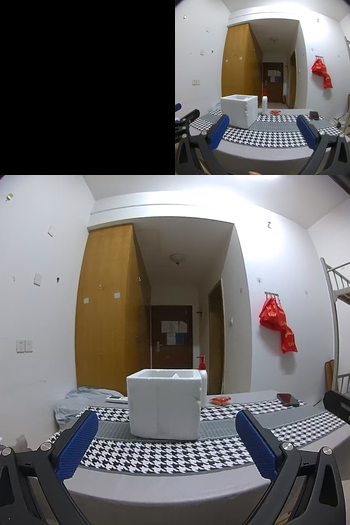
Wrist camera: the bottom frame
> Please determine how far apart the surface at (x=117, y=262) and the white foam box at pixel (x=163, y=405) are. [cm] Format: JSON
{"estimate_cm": 174.9}
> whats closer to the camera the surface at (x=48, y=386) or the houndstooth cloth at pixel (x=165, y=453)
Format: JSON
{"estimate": "houndstooth cloth at pixel (x=165, y=453)"}
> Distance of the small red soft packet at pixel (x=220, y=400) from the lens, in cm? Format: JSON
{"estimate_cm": 63.5}
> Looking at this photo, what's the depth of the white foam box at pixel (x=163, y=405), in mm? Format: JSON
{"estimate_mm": 371}
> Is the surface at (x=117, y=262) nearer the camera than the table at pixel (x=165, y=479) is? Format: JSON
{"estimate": false}
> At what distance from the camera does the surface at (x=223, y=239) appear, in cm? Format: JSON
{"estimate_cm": 194.6}
